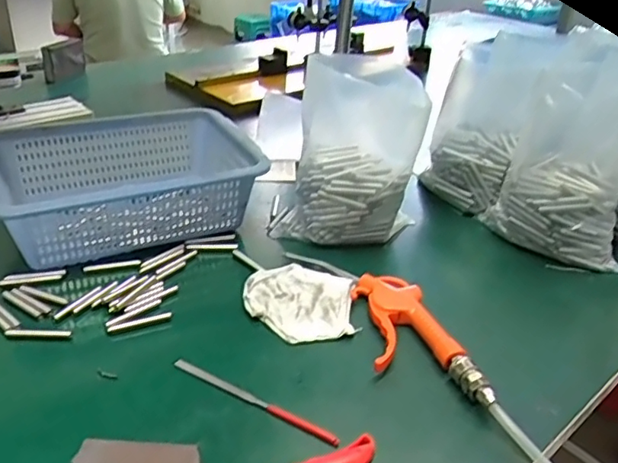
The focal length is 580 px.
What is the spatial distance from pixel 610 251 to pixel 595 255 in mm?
18

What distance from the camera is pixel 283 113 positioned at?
105.9 centimetres

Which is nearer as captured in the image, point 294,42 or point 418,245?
point 418,245

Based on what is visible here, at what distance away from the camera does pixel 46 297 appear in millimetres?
576

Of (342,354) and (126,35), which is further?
(126,35)

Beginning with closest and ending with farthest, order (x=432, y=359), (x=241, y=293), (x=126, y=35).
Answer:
(x=432, y=359), (x=241, y=293), (x=126, y=35)

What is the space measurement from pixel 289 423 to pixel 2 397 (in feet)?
0.760

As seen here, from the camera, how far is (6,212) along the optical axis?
0.567 meters

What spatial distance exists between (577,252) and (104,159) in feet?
2.031

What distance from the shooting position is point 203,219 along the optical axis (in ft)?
2.224

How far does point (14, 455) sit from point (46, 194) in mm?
423

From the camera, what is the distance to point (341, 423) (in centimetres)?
45.4

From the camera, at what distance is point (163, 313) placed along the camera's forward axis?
0.561 metres

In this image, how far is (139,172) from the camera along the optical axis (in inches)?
32.08

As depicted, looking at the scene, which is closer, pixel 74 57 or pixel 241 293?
pixel 241 293

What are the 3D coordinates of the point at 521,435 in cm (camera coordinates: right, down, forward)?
(16.3, 15.6, 44.4)

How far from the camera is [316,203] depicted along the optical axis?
0.670 m

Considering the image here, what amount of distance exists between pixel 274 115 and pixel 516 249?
0.527 meters

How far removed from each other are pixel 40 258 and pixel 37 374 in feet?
0.545

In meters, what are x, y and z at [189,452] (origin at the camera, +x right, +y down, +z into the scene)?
(-0.082, 0.151, 0.396)

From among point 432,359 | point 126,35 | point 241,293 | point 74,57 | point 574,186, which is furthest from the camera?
point 126,35

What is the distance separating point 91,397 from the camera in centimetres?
47.3

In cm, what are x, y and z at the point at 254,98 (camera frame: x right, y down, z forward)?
(-10.8, -26.1, 114.2)
